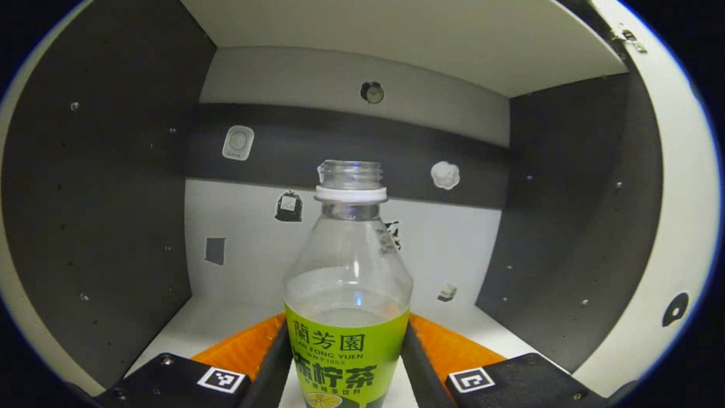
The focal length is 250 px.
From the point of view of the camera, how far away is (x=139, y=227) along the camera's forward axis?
17.4 centimetres

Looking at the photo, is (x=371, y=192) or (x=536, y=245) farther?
(x=536, y=245)

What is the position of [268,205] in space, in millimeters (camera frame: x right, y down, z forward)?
(-117, 2, 294)

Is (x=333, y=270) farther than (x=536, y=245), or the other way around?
(x=536, y=245)

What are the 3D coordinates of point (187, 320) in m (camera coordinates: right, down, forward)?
(-0.227, 0.174, 0.235)

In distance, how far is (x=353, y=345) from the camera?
0.090 m

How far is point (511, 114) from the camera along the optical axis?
14.23 inches

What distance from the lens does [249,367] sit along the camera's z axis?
0.073 m

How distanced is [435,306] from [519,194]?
0.820 ft

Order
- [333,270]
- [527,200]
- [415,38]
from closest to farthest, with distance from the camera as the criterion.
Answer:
[333,270] < [415,38] < [527,200]

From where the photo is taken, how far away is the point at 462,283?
0.381 meters

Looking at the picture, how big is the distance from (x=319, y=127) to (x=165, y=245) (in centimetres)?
25.8

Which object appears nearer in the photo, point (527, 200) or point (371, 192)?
point (371, 192)

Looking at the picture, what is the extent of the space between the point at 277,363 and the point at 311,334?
0.027m

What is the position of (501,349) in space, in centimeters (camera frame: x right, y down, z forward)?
(19.9, 22.8, 25.1)

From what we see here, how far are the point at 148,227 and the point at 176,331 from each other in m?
0.151

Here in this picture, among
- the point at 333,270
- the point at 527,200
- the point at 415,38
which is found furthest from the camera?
the point at 527,200

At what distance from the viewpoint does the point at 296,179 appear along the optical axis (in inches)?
11.75

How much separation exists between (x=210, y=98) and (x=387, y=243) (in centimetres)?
31.8

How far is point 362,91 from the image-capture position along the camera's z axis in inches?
12.16

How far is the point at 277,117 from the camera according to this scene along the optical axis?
28.6cm

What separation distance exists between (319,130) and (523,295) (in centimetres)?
38.9

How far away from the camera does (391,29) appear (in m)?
0.225
